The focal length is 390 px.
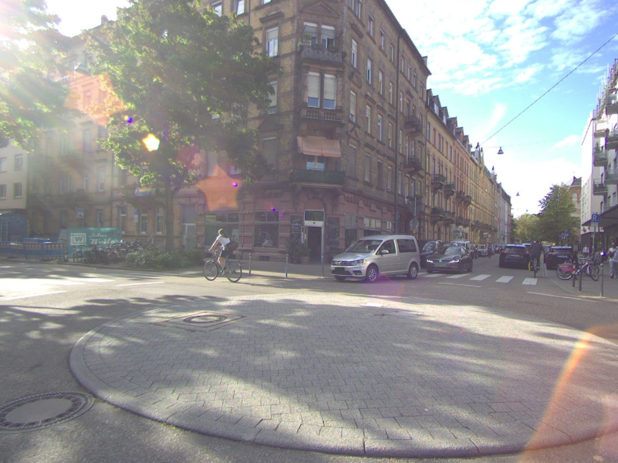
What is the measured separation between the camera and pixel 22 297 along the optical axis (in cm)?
913

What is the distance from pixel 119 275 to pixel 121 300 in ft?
20.2

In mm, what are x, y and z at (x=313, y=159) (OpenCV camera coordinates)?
(272, -4224, 23656)

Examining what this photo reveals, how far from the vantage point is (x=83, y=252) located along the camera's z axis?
21.9 m

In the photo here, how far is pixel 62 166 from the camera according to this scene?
121ft

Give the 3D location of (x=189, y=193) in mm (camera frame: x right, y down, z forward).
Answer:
(-8445, -2595, 27749)

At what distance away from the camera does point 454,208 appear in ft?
187

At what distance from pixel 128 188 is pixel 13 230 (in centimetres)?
1121

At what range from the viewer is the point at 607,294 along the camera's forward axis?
37.1ft

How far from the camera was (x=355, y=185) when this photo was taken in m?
26.1

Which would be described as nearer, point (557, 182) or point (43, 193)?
point (43, 193)

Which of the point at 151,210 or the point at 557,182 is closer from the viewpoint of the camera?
the point at 151,210

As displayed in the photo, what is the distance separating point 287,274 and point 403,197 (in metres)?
22.2

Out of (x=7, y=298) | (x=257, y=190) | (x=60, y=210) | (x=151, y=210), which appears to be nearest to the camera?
(x=7, y=298)

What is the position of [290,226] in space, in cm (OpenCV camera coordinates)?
(-110, -29, 2312)

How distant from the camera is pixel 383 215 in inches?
1226

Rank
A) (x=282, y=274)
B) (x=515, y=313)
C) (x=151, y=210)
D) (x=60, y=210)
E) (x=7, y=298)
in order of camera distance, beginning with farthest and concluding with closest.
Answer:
(x=60, y=210), (x=151, y=210), (x=282, y=274), (x=7, y=298), (x=515, y=313)

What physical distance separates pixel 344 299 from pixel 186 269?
1172 cm

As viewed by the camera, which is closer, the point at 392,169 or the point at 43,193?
the point at 392,169

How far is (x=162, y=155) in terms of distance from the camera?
66.9 ft

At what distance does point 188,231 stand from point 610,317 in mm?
25019

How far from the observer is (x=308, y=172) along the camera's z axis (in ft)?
74.0

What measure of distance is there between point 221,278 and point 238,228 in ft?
38.1
